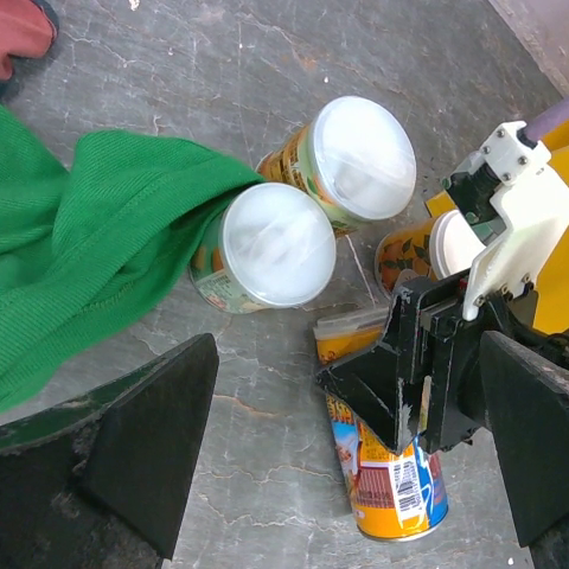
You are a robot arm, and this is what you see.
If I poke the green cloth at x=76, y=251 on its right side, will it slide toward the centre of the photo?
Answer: no
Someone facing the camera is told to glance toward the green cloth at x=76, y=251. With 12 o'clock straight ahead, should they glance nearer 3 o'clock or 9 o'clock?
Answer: 3 o'clock
